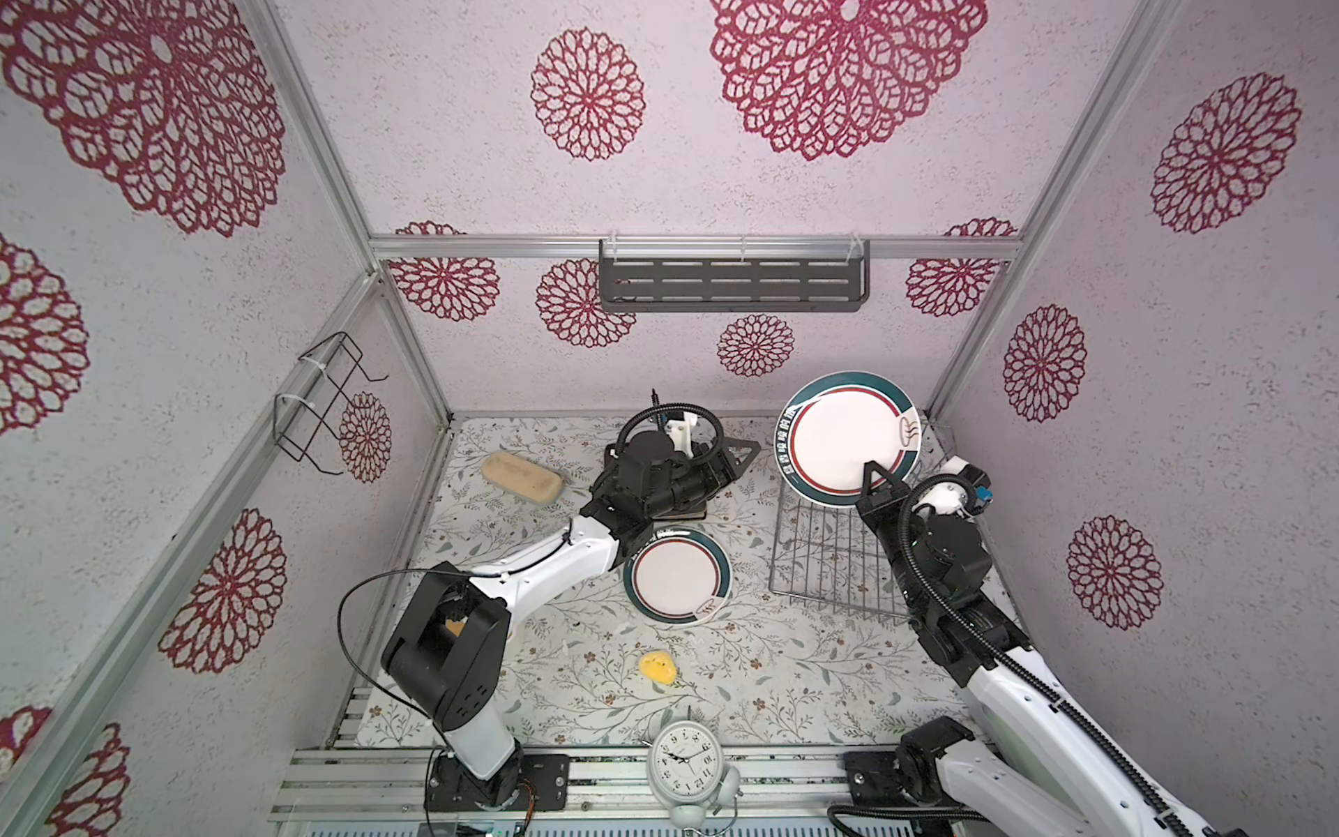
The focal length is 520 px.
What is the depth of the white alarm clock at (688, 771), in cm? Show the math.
Real size ≈ 11.0 cm
Edge pixels: (654, 793), (722, 749)
Size in the image = √((722 − 654)² + (793 − 749)²) = 81 px
Depth = focal length × real size / size in the image = 520 × 11.0 / 81 = 70.6 cm
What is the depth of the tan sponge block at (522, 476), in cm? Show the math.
Real size ≈ 18.8 cm
Edge pixels: (481, 463), (564, 490)
Size in the image = √((564 − 481)² + (490 − 463)²) = 87 px
Depth = focal length × real size / size in the image = 520 × 18.8 / 87 = 112.4 cm
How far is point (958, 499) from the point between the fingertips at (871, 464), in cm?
12.7
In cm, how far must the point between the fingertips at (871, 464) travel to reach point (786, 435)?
12.8
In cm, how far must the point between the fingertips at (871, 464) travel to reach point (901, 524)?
18.9
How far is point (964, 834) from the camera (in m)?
0.73
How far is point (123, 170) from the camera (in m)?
0.53
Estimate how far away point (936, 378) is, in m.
1.22
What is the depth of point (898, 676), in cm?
86.2
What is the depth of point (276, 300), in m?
0.74
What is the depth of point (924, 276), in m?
1.02
